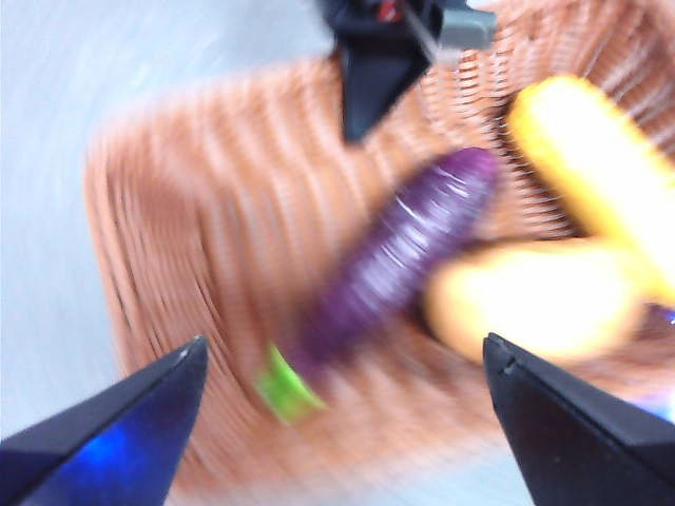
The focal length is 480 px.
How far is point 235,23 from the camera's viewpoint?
1.595 feet

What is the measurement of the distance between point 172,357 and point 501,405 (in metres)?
0.07

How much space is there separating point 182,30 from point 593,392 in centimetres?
53.9

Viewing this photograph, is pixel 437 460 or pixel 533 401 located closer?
pixel 437 460

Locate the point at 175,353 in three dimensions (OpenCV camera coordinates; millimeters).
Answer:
(-34, 20, 97)

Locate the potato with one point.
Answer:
(538, 300)

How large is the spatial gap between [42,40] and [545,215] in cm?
58.4

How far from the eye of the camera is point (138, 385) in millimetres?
82

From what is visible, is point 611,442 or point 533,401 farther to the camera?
point 533,401

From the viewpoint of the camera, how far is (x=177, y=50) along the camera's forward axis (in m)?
0.50

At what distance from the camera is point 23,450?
6.1cm

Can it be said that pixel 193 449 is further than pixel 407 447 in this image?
Yes

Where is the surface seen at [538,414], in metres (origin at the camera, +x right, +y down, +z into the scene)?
(0.034, 0.029, 0.086)

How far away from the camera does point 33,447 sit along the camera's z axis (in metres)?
0.06

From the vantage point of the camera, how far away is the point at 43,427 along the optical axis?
2.66 inches

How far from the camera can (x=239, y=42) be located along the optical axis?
0.48 meters

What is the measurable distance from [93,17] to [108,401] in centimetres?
60.0

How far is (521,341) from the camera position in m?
0.24

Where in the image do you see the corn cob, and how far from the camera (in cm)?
(596, 179), 27.5 cm
